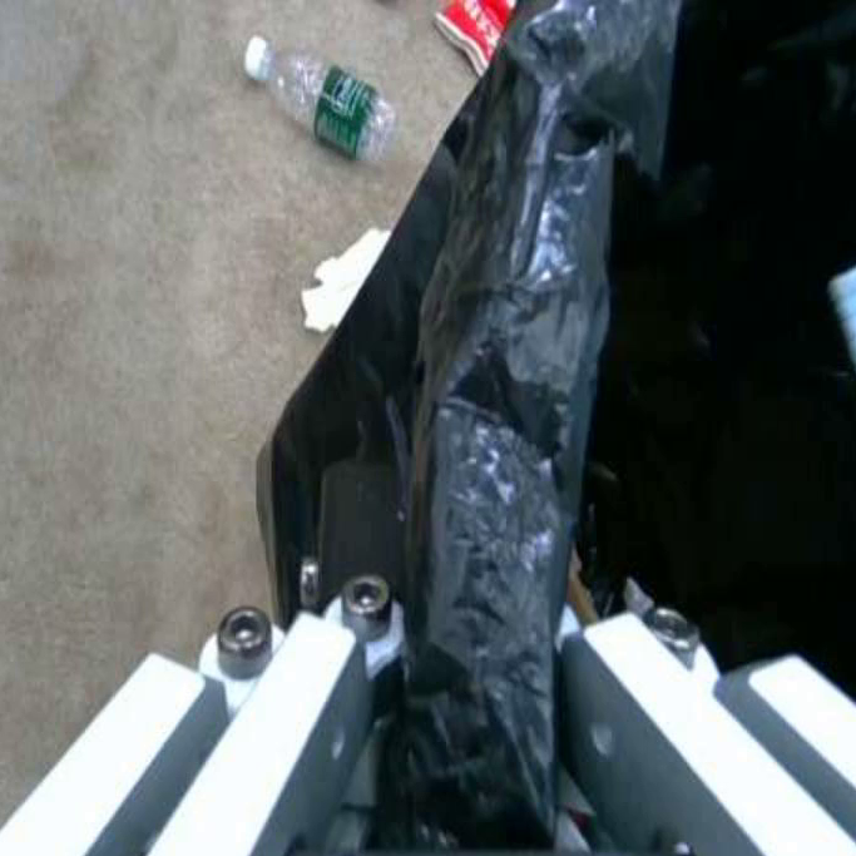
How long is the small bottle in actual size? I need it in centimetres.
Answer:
17.4
